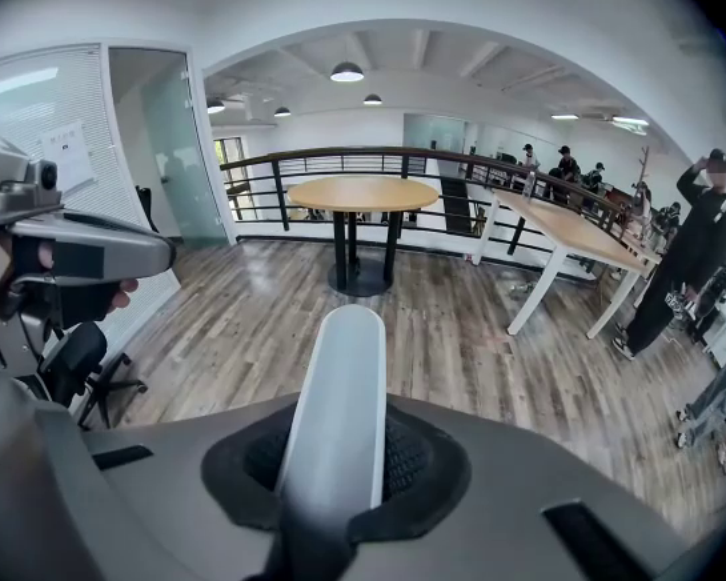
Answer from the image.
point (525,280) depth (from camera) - 176 cm
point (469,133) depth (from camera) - 557 cm
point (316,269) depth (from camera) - 179 cm
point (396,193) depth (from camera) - 110 cm
